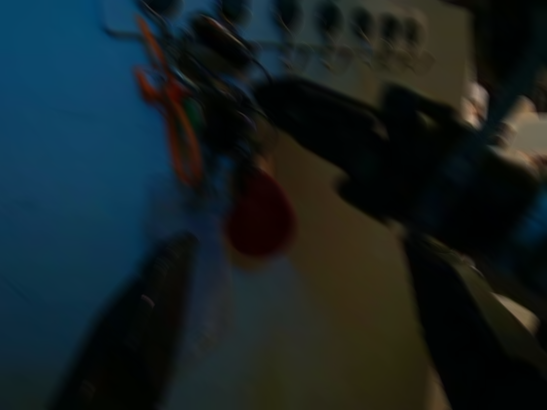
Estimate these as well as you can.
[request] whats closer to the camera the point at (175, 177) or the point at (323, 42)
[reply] For the point at (175, 177) versus the point at (323, 42), closer to the camera is the point at (175, 177).
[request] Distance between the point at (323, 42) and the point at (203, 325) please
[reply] Measured point to point, the point at (323, 42) and the point at (203, 325) are 0.179 m apart.
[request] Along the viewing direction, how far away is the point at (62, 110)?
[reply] The point at (62, 110) has a depth from the camera of 0.126 m.
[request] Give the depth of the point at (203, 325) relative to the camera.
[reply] The range from the camera to the point at (203, 325) is 0.187 m.
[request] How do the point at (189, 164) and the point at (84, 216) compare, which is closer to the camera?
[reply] Measured from the camera, the closer of the point at (189, 164) and the point at (84, 216) is the point at (84, 216).
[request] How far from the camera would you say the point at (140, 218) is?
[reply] The scene depth at the point at (140, 218) is 0.154 m.
